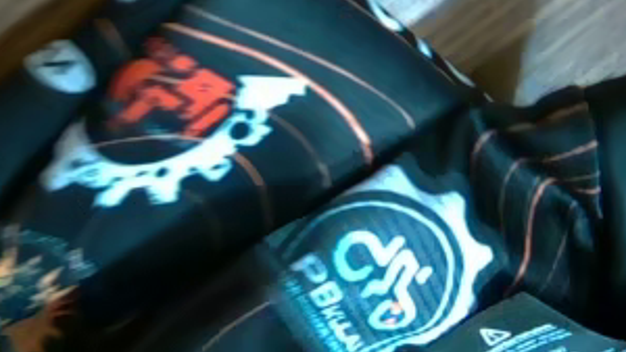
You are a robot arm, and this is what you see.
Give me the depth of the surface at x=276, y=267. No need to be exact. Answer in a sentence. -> The surface at x=276, y=267 appears at a camera distance of 0.13 m.
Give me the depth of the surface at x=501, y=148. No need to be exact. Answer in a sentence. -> The surface at x=501, y=148 appears at a camera distance of 0.14 m.
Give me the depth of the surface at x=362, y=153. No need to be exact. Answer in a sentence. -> The surface at x=362, y=153 appears at a camera distance of 0.13 m.
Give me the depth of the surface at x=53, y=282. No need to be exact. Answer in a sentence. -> The surface at x=53, y=282 appears at a camera distance of 0.12 m.
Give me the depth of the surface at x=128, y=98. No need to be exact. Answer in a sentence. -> The surface at x=128, y=98 appears at a camera distance of 0.11 m.
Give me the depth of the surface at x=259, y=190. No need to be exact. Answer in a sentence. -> The surface at x=259, y=190 appears at a camera distance of 0.13 m.
